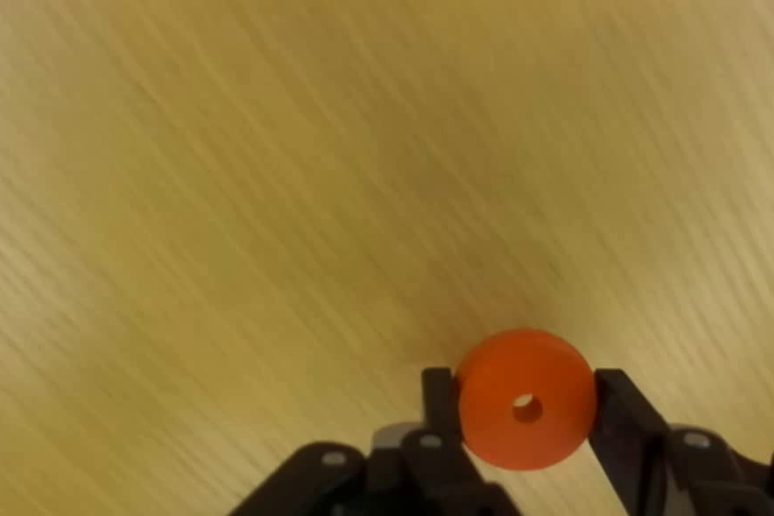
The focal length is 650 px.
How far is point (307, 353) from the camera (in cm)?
18.3
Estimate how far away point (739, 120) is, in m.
0.174
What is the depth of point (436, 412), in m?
0.141
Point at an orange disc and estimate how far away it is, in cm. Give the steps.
Pixel: (525, 376)
Edges: (517, 329), (536, 468)
Size in the image = sqrt((536 - 517)**2 + (468 - 329)**2) = 140 px
True size ~ 3.5 cm
Distance = focal length * true size / size in the image = 650 * 3.5 / 140 = 16.2 cm
